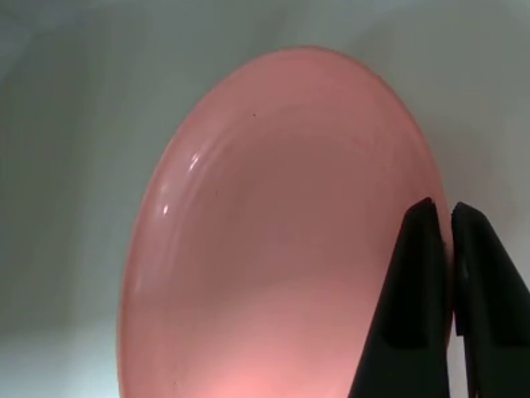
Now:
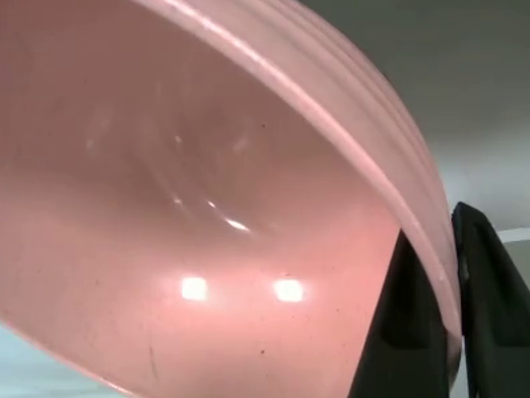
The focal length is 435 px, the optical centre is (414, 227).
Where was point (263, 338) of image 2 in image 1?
out of view
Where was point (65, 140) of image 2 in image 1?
out of view
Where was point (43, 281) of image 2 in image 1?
out of view
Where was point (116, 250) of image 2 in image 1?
out of view
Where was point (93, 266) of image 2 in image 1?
out of view
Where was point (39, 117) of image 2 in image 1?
out of view
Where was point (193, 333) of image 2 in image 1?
out of view
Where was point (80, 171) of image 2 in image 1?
out of view
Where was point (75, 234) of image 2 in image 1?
out of view
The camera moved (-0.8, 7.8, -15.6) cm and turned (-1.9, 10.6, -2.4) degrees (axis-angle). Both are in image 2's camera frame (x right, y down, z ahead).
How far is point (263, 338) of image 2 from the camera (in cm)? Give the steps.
Match in image 1: out of view, so can't triangulate
Depth ≈ 15.5 cm
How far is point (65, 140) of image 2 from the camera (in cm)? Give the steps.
Match in image 1: out of view, so can't triangulate
Depth ≈ 12.9 cm
